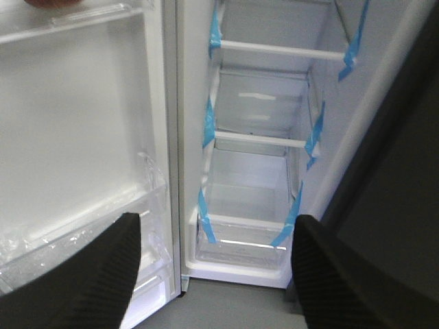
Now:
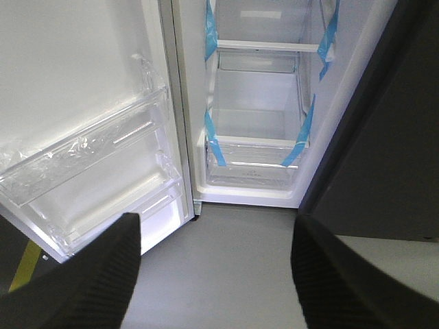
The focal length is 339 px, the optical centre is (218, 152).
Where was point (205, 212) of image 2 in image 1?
[192, 288]
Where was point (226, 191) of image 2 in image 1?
[215, 268]
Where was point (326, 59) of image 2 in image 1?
[312, 155]
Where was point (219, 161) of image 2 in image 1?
[210, 238]
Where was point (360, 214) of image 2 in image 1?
hidden
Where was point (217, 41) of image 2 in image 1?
[215, 132]
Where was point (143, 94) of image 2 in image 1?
[144, 187]
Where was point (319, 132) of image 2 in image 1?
hidden
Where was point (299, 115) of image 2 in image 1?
[288, 197]
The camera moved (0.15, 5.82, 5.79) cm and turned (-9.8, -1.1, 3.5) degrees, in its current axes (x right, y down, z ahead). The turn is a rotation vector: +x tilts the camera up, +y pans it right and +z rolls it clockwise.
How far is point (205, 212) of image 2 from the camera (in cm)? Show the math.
Same point in image 1: (192, 288)
Lens distortion: small
Corrected for the turn = (192, 288) rotated by (9.8, 1.1, -3.5) degrees = (206, 225)
Shift in y = 225 - 212 = 13 px
Pixels from centre = 225 - 152 = 73 px
Depth = (focal length × move down - pixels from centre × move ahead) / shift = (339 × 5.82 - 73 × 5.79) / 13 = (1972.98 - 422.67) / 13 = 1550.31 / 13 = 119.3 cm
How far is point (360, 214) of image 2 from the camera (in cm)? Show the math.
Same point in image 1: hidden, so can't triangulate
Depth by eye ≈ 101.7 cm
